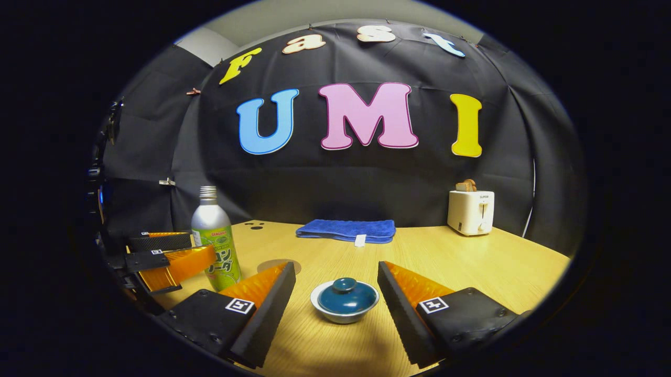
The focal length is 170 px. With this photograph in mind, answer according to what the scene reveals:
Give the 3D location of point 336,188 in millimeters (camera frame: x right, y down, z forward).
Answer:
(2, -20, 708)

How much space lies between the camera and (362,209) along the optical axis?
712 millimetres

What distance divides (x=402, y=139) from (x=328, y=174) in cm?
34.6

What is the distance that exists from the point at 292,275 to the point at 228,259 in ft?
0.41

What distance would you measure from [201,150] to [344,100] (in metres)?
0.86

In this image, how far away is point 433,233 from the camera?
0.56 meters

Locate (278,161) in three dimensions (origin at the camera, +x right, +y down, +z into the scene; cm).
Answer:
(-26.2, -16.1, 71.4)

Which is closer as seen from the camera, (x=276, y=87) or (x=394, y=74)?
(x=394, y=74)

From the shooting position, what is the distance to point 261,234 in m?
0.61

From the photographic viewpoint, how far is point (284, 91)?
2.025ft

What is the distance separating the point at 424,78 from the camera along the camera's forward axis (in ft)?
1.58

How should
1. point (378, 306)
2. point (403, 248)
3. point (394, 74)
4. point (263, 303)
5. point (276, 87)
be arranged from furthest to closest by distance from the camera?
point (276, 87) > point (394, 74) > point (403, 248) > point (378, 306) > point (263, 303)

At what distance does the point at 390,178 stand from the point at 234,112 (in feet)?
2.79

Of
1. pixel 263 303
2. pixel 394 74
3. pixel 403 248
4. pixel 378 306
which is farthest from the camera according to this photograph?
pixel 394 74

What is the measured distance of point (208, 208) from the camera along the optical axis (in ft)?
0.59

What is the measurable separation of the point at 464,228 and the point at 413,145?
0.41 m

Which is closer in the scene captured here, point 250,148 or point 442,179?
point 442,179

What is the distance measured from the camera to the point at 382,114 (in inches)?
22.79

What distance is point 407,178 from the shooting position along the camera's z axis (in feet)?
2.09

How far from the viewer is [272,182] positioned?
29.46 inches

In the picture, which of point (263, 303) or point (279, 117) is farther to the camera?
point (279, 117)

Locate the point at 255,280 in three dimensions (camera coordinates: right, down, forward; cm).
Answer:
(-6.3, 7.7, 10.3)

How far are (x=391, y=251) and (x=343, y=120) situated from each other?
564mm
